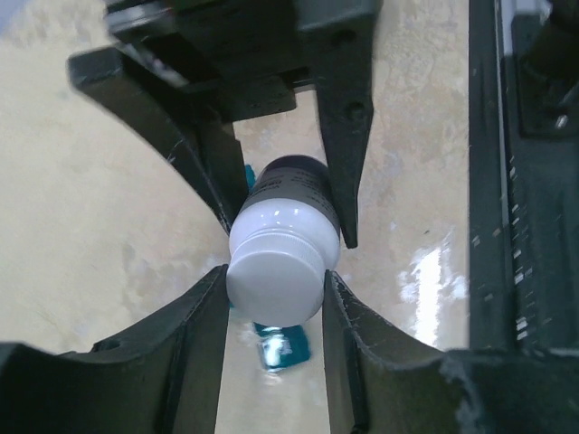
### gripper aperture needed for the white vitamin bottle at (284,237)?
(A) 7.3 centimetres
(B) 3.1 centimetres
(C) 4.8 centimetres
C

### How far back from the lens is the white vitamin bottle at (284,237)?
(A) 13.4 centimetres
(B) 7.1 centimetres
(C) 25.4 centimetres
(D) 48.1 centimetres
A

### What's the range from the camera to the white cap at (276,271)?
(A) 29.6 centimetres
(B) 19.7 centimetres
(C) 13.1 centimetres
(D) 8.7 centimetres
C

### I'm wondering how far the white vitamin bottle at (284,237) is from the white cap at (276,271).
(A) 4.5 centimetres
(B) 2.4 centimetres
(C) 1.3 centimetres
C

